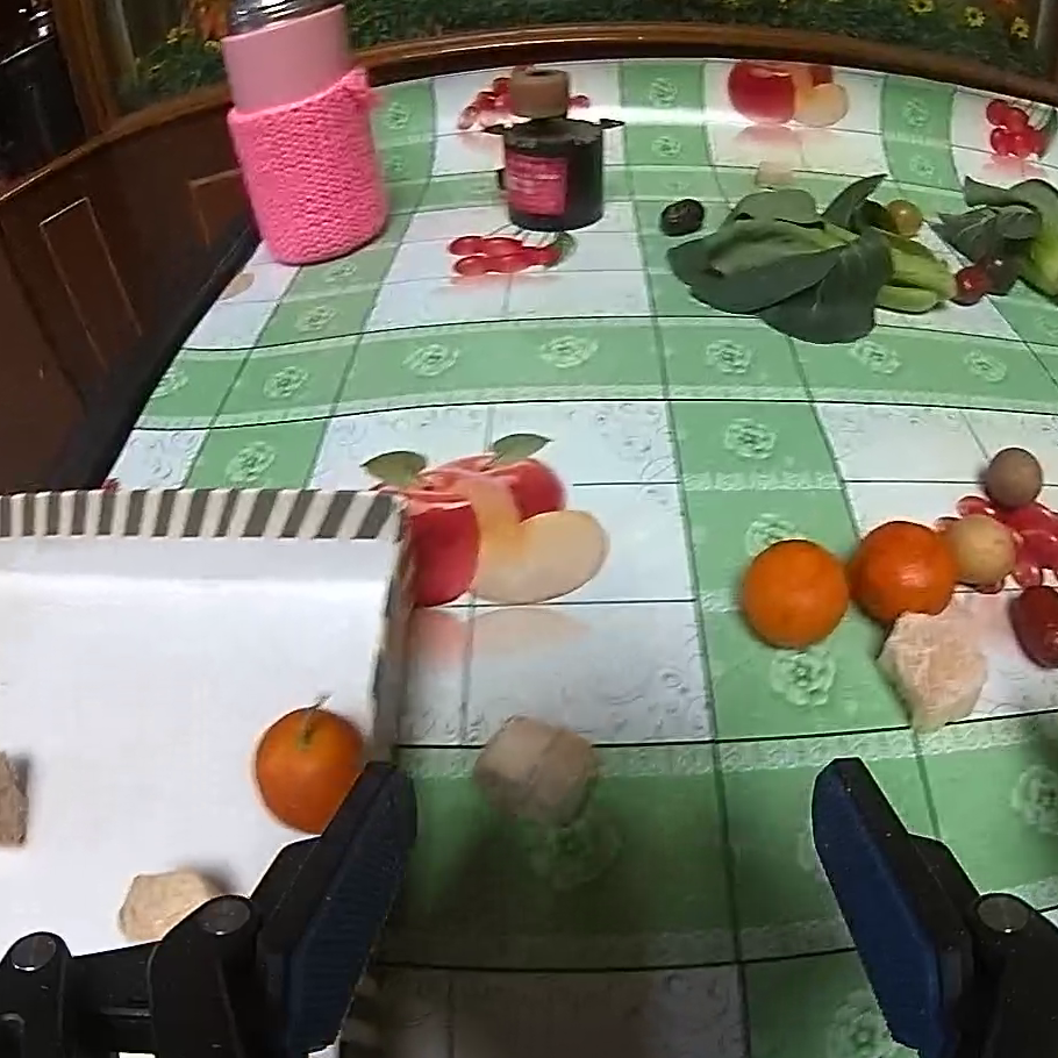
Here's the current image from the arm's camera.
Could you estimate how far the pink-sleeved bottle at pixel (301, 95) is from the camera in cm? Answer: Approximately 27 cm
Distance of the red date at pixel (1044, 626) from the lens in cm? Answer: Approximately 19 cm
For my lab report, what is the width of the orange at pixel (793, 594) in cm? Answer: Approximately 3 cm
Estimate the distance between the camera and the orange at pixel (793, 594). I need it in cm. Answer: Approximately 19 cm
